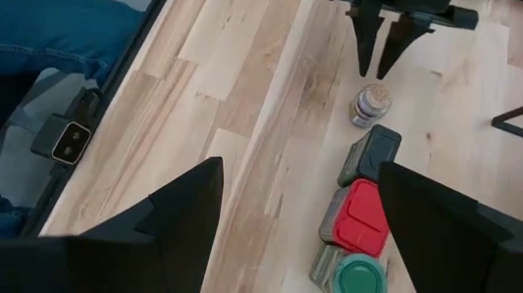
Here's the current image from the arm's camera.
To drag the dark box at 370,154 toward the middle of the image, which side of it do you hold, right or left? Left
Imagine wiping the image blank with a sideways stroke beginning at the left border. Does the dark box at 370,154 vanish ahead of the centre point? No
Moving the red tin at 358,215 away from the photo's centre by pushing: which side is the pusher on, right or left? Left
